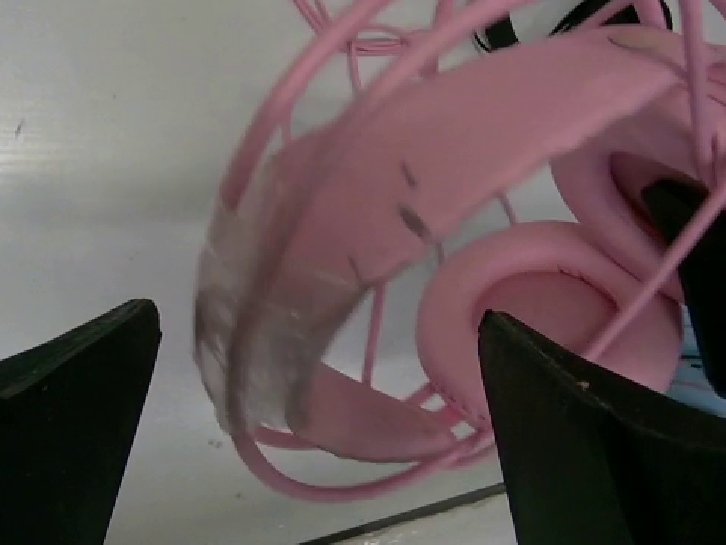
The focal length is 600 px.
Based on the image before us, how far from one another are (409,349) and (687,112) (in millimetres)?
290

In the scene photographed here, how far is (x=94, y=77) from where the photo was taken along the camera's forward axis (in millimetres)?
303

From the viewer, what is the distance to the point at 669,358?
0.238m

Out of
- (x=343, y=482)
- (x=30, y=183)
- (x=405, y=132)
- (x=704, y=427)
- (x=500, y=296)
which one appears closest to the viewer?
(x=704, y=427)

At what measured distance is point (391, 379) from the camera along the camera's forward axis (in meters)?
0.427

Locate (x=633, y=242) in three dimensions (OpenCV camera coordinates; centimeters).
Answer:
(10.2, -1.2, 22.8)

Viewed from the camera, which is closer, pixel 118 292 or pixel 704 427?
pixel 704 427

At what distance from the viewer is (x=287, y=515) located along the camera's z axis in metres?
0.397

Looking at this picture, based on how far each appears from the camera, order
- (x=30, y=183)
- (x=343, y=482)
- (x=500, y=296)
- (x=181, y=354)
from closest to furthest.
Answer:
(x=500, y=296)
(x=30, y=183)
(x=181, y=354)
(x=343, y=482)

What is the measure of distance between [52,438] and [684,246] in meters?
0.189

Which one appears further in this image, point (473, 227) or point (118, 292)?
point (473, 227)

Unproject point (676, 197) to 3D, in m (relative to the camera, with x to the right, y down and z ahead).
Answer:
(0.105, -0.025, 0.200)

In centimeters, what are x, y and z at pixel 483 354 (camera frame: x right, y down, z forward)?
(2.9, 2.0, 14.6)

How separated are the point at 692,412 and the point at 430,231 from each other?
2.40 inches

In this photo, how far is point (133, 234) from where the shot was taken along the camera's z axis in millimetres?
325

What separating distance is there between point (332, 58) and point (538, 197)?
0.206 metres

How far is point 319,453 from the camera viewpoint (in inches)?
15.93

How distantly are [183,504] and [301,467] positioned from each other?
0.259ft

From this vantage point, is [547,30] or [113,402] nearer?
[113,402]

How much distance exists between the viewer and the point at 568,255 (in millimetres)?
247

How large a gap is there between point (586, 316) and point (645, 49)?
4.77 inches

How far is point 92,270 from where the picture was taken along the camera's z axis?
0.316 m

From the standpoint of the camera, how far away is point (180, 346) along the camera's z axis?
13.63 inches
